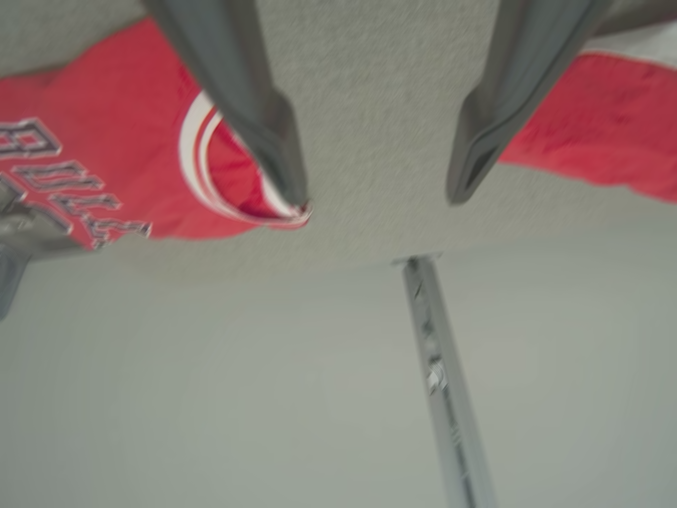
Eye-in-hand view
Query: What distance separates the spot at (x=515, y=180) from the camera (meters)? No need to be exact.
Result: About 0.31 m
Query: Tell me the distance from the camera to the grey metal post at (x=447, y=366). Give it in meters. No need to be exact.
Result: About 0.66 m
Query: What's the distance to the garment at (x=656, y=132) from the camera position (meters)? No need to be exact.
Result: About 0.17 m
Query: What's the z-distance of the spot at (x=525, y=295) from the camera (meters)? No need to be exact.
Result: About 0.68 m
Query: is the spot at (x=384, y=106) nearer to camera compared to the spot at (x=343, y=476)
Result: Yep
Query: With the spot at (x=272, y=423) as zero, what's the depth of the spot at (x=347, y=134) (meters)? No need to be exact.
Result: About -0.42 m
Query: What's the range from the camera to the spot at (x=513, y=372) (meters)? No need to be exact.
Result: About 0.63 m
